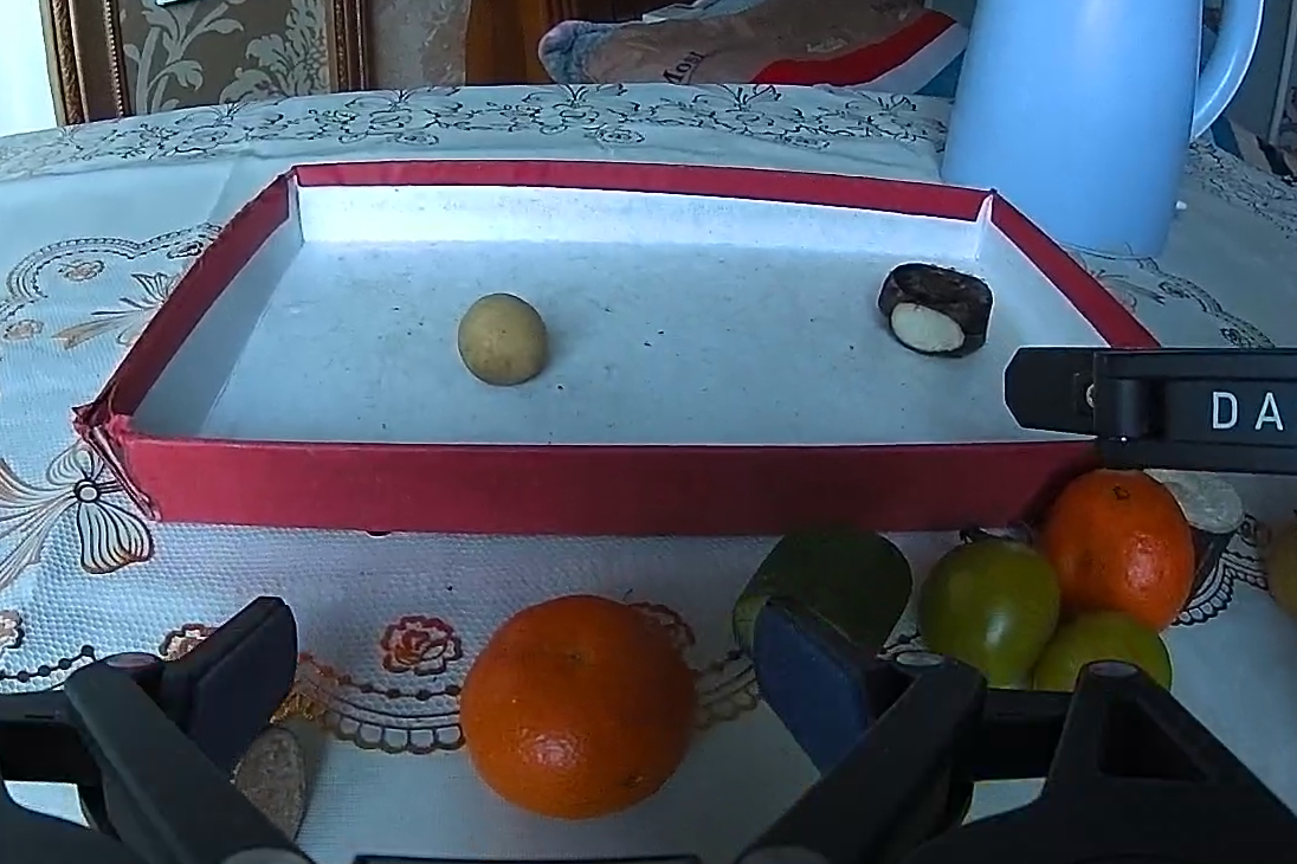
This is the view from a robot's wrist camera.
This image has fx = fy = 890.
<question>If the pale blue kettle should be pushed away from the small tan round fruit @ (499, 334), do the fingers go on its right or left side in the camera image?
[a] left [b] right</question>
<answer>[a]</answer>
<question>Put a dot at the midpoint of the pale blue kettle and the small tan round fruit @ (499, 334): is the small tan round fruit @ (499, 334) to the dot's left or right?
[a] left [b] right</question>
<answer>[a]</answer>
